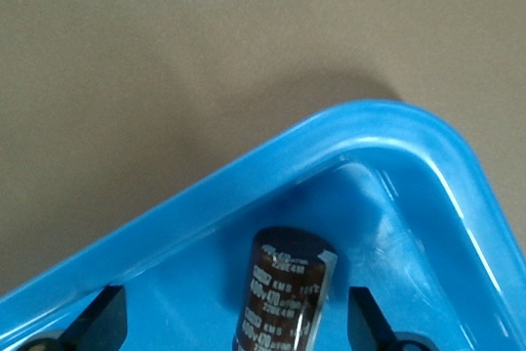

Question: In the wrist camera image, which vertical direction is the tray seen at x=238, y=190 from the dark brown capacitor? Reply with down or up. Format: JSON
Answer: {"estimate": "up"}

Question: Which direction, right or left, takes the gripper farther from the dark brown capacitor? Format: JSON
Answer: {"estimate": "left"}

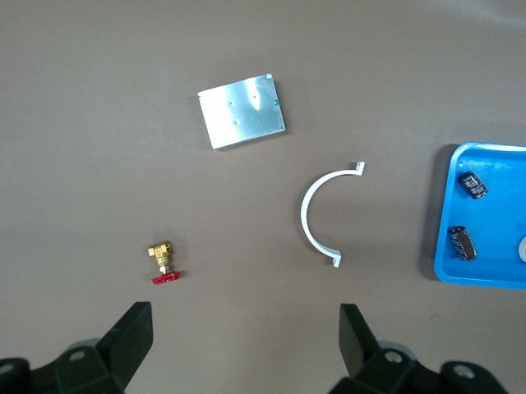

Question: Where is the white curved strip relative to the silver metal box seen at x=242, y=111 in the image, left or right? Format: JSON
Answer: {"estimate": "right"}

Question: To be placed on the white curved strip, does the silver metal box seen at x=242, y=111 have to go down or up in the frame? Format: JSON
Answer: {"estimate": "down"}

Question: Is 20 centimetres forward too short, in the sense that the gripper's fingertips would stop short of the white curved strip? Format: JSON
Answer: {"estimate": true}

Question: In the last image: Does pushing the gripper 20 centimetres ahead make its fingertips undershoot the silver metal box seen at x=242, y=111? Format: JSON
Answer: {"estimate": true}

